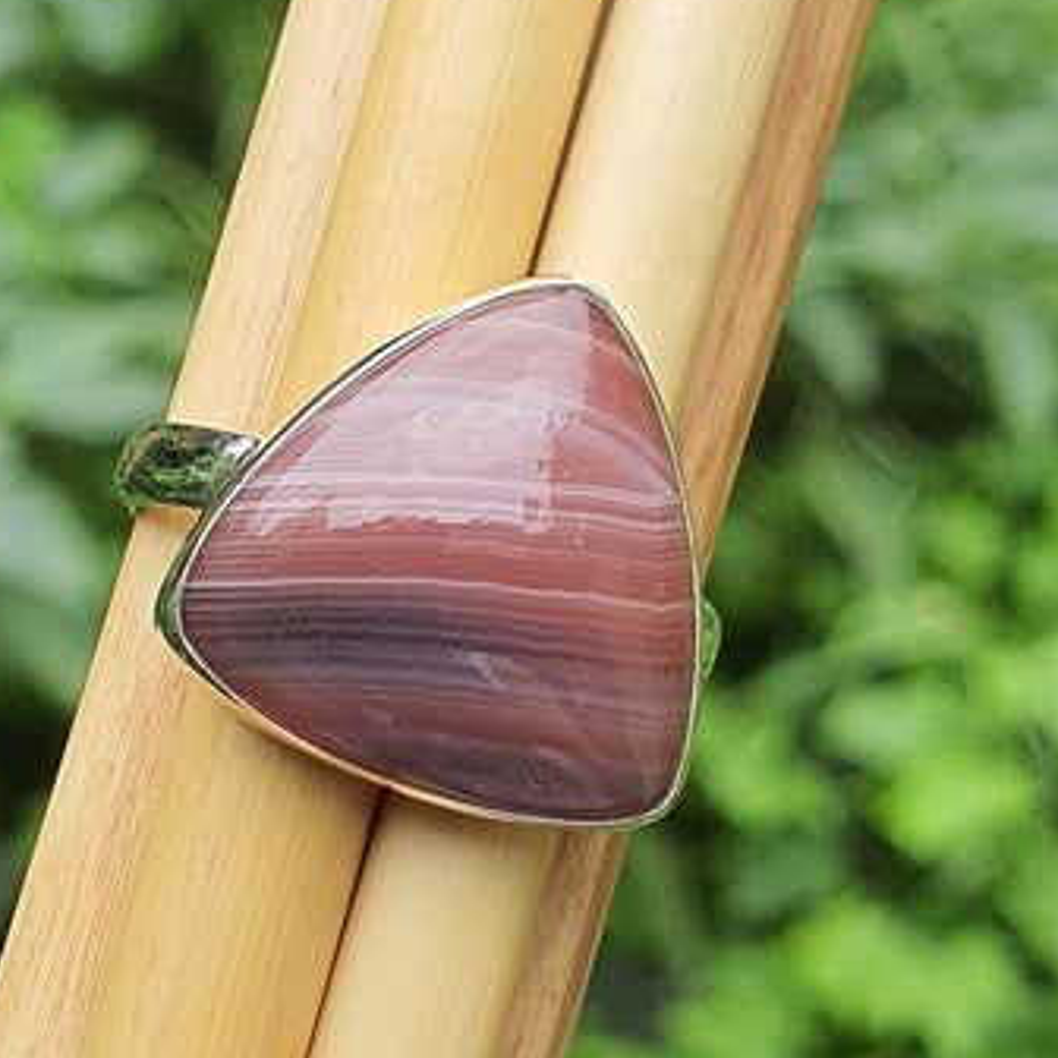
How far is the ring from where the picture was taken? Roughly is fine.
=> 9cm
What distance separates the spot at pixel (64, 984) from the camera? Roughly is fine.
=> 10cm
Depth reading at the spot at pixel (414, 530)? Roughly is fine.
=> 10cm
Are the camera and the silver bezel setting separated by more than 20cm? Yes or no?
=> No
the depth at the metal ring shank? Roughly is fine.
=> 10cm
